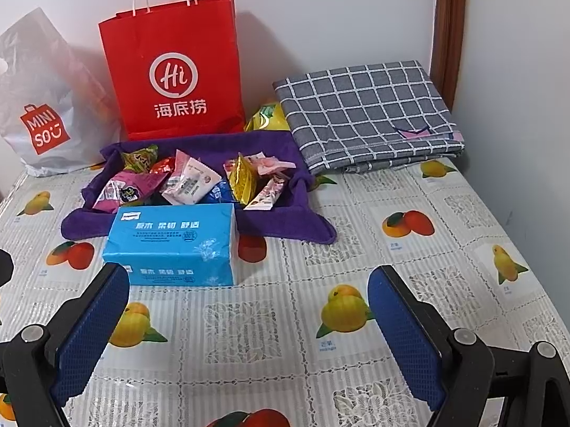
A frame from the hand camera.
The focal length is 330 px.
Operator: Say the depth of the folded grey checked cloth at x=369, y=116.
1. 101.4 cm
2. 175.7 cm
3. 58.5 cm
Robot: 3.
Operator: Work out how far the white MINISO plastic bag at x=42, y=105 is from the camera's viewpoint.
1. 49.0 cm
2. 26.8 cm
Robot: 1.
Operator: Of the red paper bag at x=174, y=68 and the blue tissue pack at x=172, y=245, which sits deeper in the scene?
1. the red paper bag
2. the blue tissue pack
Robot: 1.
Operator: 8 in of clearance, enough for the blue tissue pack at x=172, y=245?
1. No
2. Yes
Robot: 2.
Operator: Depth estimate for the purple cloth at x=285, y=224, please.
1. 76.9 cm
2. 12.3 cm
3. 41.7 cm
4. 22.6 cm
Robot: 3.
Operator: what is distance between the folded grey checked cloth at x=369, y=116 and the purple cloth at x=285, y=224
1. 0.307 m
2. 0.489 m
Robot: 1.
